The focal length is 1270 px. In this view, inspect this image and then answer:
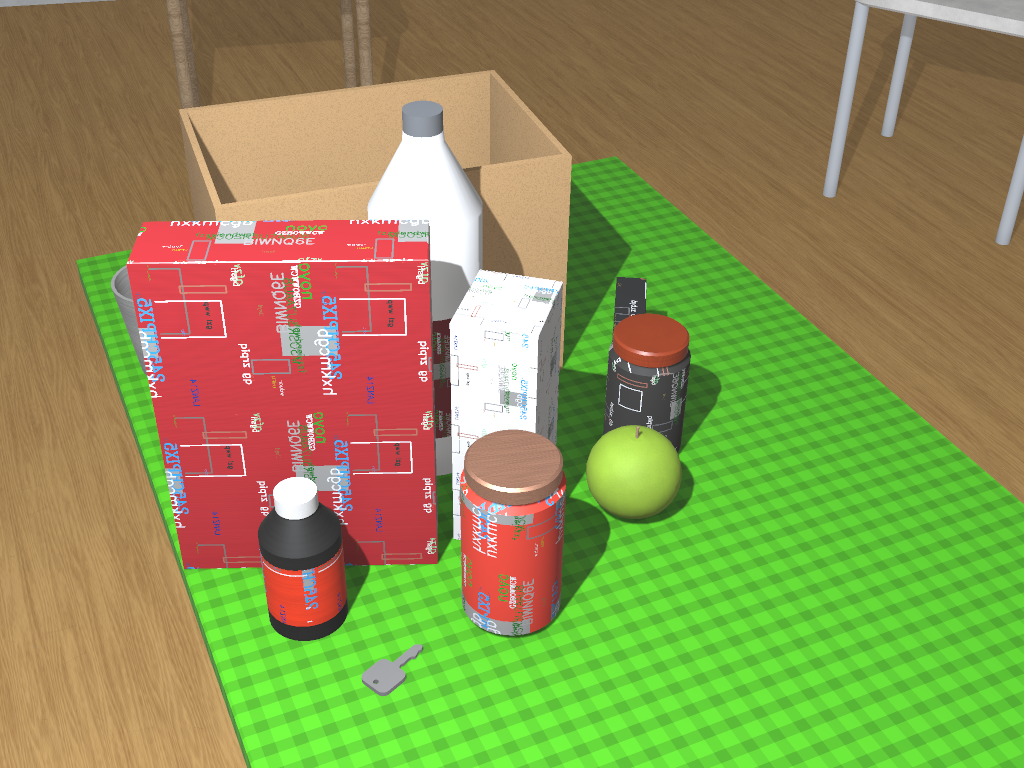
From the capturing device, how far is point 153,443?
1.106m

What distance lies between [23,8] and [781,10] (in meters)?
2.225

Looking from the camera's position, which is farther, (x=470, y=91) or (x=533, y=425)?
(x=470, y=91)

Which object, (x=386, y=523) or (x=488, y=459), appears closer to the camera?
(x=488, y=459)

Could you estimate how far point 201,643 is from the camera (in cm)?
172.1

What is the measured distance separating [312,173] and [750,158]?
1924mm

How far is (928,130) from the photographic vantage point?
10.176ft

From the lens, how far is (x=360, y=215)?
3.409 ft

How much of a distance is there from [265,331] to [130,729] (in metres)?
0.936

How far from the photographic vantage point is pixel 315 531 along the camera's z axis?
0.878 metres

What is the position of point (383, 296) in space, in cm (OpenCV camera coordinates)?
(-8.5, -5.8, 84.4)

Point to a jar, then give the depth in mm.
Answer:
[648,375], 1028 mm

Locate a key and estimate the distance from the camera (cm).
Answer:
(389, 672), 89.4 cm

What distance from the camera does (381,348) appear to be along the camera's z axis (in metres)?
0.868

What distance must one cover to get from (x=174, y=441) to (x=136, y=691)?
33.96 inches

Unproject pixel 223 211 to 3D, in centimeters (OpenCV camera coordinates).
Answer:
(-22.5, -13.5, 99.6)

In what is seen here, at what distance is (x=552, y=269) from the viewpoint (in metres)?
1.136

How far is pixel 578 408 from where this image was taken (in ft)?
3.789

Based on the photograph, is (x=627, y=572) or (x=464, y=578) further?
(x=627, y=572)
